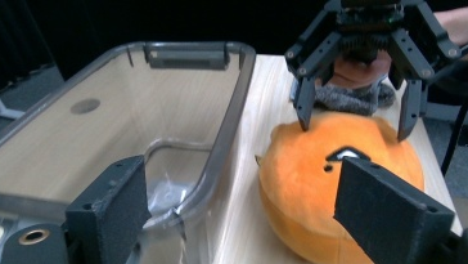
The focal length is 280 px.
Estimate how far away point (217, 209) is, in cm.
22.4
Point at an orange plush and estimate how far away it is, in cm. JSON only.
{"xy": [301, 164], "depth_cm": 20.7}
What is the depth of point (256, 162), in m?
0.341
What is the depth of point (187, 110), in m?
0.356
